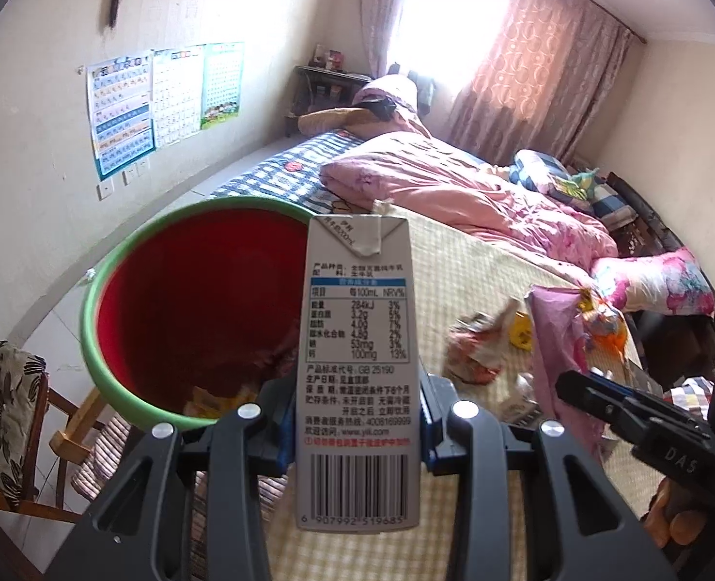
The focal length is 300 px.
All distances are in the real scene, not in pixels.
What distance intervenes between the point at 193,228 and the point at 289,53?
2.51m

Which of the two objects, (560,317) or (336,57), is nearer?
(560,317)

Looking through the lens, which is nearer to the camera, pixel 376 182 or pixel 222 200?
pixel 222 200

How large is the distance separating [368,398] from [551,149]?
3.02 meters

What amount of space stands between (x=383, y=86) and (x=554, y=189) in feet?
4.85

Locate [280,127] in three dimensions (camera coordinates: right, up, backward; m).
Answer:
(-0.708, 1.475, -2.366)

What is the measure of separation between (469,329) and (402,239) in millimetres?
167

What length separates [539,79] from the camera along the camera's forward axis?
175.0 cm

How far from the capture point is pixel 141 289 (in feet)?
0.80

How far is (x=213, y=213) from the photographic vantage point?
27.6 centimetres

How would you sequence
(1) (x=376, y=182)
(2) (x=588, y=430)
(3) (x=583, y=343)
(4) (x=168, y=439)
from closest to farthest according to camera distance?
(4) (x=168, y=439) < (2) (x=588, y=430) < (3) (x=583, y=343) < (1) (x=376, y=182)

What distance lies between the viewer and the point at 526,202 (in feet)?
4.45

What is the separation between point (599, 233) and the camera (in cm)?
113.5

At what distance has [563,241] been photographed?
1.10 metres

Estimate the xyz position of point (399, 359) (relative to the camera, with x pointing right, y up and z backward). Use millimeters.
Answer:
(13, -21, -88)

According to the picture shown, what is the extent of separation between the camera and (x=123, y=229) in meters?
1.24

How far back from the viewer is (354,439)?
79 millimetres

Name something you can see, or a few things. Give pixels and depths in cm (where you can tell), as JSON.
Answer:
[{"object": "pink quilt", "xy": [458, 183]}, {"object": "pink wrapper", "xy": [557, 343], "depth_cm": 14.4}, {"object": "white milk carton", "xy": [359, 363], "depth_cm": 8.7}, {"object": "patterned cushion", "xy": [3, 411]}]
